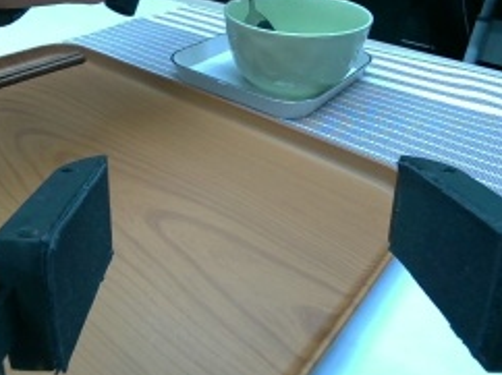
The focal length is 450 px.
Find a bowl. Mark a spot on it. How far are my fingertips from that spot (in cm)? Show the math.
Where the fingertips would meet: at (248, 183), depth ≈ 11.2 cm
Bowl: at (295, 59), depth ≈ 33.2 cm
Ahead = object depth - fingertip depth = 33.2 - 11.2 = 22.0 cm
Right of the fingertips ≈ 5.2 cm
Down from the fingertips ≈ -7.9 cm
Distance = √(ahead² + right² + down²) = √(22.0² + 5.2² + (-7.9)²) = 23.9 cm
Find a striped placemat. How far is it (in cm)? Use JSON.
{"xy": [426, 108], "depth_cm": 36.6}
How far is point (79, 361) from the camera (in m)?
0.17
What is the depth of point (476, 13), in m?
1.52
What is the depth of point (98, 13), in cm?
59.6
